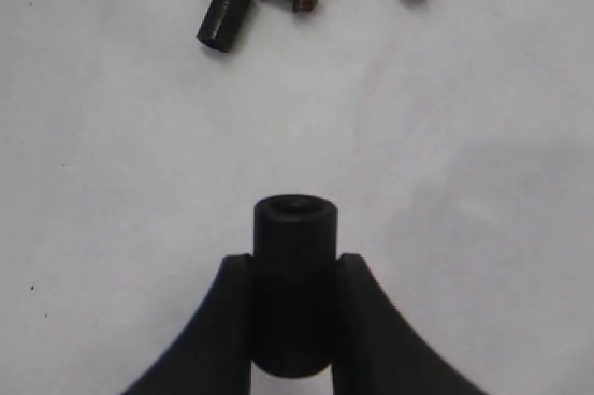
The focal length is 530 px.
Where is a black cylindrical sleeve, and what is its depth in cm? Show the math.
Position in the image: (294, 230)
Edge pixels: (291, 377), (296, 194)
Span in the image = sqrt((296 - 291)^2 + (377 - 194)^2) = 183 px
Physical span ≈ 3.7 cm
Distance = focal length * physical span / span in the image = 530 * 3.7 / 183 = 10.7 cm
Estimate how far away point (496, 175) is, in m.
0.262
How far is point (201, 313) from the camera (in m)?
0.091
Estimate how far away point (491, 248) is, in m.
0.258
